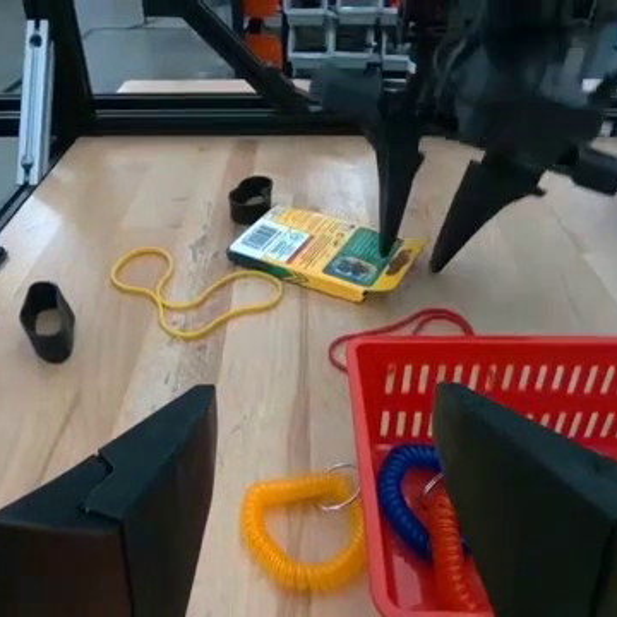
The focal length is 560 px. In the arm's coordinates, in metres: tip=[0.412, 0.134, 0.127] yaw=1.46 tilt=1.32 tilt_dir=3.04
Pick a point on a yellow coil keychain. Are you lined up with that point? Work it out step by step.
Yellow coil keychain: at (323, 576)
Spot straight below the gripper: below the picture
Gap right in the picture ≈ 0.002 m
Gap up in the picture ≈ 0.032 m
Picture right, in the arm's axes = (cos(yaw), sin(yaw)) = (cos(1.46), sin(1.46)) = (0.111, 0.994)
Picture up, in the arm's axes = (-sin(yaw), cos(yaw)) = (-0.994, 0.111)
Move = gap right * picture right + gap up * picture up = 0.002 * (0.111, 0.994) + 0.032 * (-0.994, 0.111) = (-0.032, 0.006) m
New position = tip + move = (0.412, 0.134) + (-0.032, 0.006) = (0.380, 0.140) m
Distance to move = sqrt((-0.032)^2 + 0.006^2) = 0.033 m
Lined up (within 0.02 m)? 0.033 >= 0.02, so no
